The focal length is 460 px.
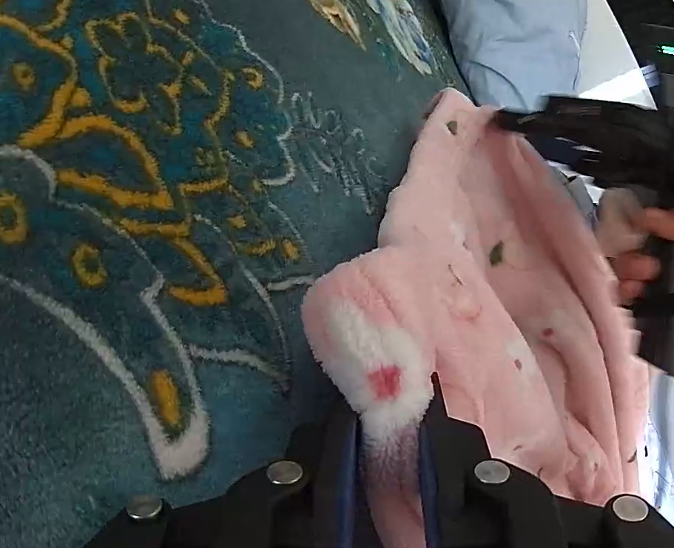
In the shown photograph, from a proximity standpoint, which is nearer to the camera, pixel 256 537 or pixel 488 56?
pixel 256 537

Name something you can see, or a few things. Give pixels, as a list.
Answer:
- fluffy pink fleece garment [482,293]

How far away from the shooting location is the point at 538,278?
0.285 meters

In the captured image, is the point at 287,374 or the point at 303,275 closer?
the point at 287,374

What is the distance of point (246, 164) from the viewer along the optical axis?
5.58 inches

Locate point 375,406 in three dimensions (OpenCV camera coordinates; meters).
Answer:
(0.009, 0.032, 0.106)

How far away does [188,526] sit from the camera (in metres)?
0.069

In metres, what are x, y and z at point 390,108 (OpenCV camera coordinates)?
(0.035, -0.114, 0.298)

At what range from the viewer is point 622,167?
0.235 metres

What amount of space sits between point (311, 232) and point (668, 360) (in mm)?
221

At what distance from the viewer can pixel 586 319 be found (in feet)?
0.894

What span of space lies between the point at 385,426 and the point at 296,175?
0.099 meters

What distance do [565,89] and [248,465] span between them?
2.736 ft

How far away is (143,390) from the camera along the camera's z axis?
3.39 inches

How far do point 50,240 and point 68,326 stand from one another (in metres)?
0.018

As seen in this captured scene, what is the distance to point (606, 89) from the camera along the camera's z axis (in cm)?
146.5

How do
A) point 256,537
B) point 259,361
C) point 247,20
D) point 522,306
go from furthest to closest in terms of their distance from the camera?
point 522,306, point 247,20, point 259,361, point 256,537

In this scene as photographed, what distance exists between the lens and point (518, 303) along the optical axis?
28.2 centimetres
